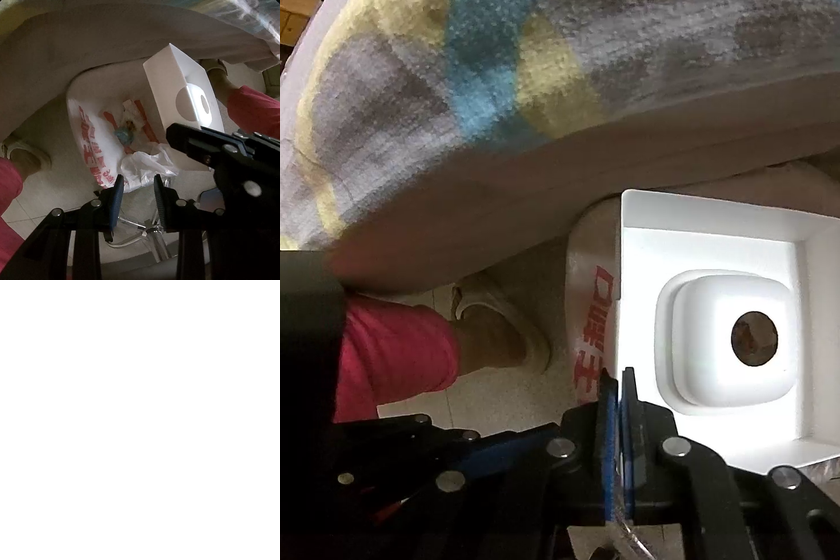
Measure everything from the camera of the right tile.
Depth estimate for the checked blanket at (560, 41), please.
5.1 cm
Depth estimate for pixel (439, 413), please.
76.7 cm
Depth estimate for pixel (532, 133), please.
7.2 cm
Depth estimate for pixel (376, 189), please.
8.5 cm
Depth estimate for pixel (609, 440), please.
8.3 cm
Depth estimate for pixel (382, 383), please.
28.4 cm
